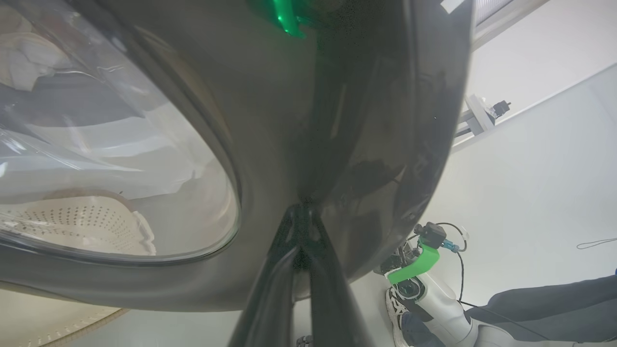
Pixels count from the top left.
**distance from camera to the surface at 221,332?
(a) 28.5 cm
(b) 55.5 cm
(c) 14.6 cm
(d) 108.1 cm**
(b)

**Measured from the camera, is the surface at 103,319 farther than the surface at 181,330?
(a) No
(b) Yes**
(a)

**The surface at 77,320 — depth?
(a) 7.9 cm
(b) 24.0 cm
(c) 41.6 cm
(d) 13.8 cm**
(c)

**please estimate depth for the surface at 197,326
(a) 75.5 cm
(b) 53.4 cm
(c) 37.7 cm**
(b)

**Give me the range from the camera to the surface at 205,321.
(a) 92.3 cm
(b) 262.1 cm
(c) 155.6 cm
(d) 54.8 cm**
(d)

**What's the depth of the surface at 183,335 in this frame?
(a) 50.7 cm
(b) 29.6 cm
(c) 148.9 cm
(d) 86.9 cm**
(a)

